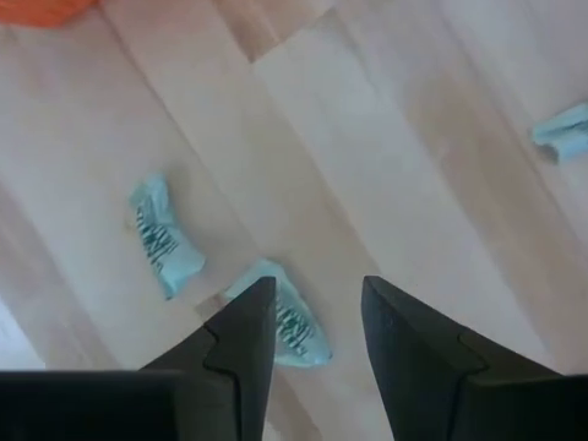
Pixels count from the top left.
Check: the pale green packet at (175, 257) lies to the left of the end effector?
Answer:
yes
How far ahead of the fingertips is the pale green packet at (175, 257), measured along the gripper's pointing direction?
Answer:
0.078 m
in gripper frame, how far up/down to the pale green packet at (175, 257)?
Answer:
down by 0.027 m
